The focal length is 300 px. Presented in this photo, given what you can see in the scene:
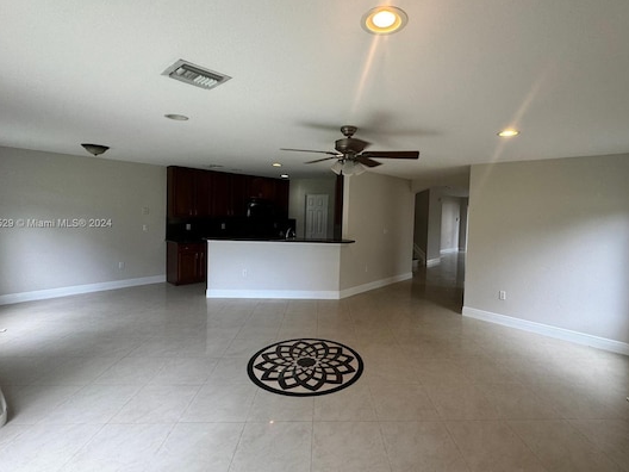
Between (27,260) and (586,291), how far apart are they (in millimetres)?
7733

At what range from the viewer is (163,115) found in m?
2.65

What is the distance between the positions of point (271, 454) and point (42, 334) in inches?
133

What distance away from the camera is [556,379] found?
8.84 ft

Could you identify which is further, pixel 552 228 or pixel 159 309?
pixel 159 309

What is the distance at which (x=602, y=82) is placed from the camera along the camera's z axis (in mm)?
1505

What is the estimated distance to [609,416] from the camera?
219 cm

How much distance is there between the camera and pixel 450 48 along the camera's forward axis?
51.8 inches

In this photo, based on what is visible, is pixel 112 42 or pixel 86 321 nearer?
pixel 112 42

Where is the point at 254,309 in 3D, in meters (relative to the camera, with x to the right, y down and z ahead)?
(-0.86, 1.08, 4.69)

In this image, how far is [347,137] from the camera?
8.95 feet

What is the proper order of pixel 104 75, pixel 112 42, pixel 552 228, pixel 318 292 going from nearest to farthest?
pixel 112 42 < pixel 104 75 < pixel 552 228 < pixel 318 292

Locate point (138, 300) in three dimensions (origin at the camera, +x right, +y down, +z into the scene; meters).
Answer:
(-2.75, 1.02, 5.17)

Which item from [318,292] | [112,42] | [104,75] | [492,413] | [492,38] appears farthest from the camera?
[318,292]

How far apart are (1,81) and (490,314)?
5429mm

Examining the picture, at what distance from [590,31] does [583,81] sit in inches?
21.4

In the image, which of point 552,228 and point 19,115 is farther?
point 552,228

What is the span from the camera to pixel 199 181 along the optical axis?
6474mm

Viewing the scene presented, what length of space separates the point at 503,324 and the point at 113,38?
4916 mm

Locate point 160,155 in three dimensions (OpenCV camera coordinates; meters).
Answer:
(-2.35, -1.26, 4.91)

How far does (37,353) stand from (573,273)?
5.92m

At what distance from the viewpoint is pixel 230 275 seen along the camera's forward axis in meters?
5.31

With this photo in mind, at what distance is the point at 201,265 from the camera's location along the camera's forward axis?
6377 millimetres
